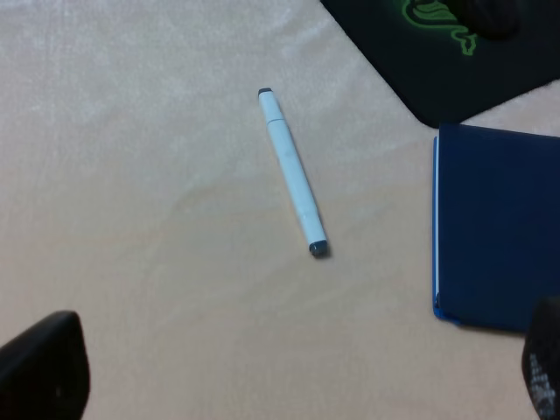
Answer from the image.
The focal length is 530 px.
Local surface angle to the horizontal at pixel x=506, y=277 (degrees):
3°
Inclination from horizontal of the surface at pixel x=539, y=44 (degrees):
0°
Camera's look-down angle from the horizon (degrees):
60°
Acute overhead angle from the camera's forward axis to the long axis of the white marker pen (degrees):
19°
